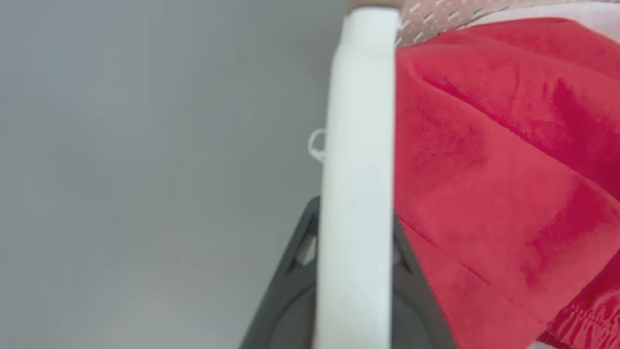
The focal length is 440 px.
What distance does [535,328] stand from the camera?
13.5 centimetres

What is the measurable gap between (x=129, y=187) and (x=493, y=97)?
166 mm

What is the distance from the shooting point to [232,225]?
219 millimetres

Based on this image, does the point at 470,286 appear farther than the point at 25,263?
No

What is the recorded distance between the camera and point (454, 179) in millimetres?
139

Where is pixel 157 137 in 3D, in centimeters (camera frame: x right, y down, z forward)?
(-7.3, -1.8, 21.2)

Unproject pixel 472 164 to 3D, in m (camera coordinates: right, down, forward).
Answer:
(0.053, -0.003, 0.139)

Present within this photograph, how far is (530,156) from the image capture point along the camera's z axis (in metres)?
0.143

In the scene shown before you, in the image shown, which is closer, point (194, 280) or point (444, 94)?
point (444, 94)

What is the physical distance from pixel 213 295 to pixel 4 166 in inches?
4.48

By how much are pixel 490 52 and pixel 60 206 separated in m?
0.199

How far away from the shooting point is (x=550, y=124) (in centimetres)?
14.7

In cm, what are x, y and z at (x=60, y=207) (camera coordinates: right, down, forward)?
(-11.8, 1.6, 20.9)

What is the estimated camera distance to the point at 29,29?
0.662ft

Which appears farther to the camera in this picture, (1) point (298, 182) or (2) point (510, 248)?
(1) point (298, 182)

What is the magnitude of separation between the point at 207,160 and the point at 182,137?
1.6 cm

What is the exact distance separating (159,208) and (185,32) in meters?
0.086

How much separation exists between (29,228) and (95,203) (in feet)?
0.106

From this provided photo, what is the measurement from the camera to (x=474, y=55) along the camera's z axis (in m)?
0.148

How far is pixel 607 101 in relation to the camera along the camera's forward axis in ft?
0.465

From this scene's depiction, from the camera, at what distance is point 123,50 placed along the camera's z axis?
0.680 ft
